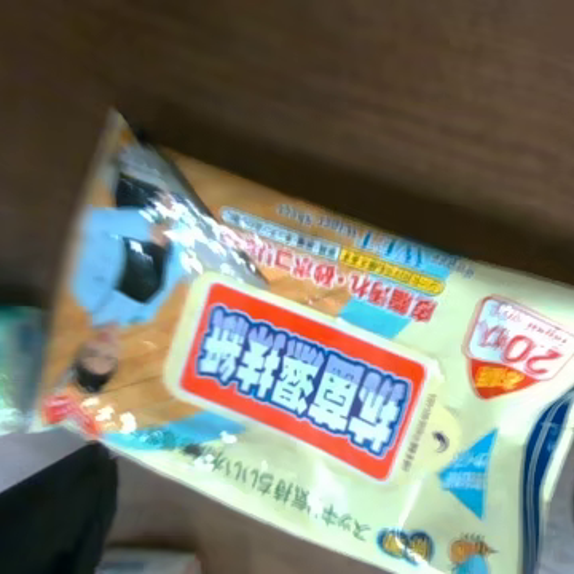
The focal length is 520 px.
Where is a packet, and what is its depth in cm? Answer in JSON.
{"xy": [338, 373], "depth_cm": 18.3}
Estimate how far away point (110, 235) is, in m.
0.198
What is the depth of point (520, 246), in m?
0.199
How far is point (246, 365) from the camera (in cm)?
18.9
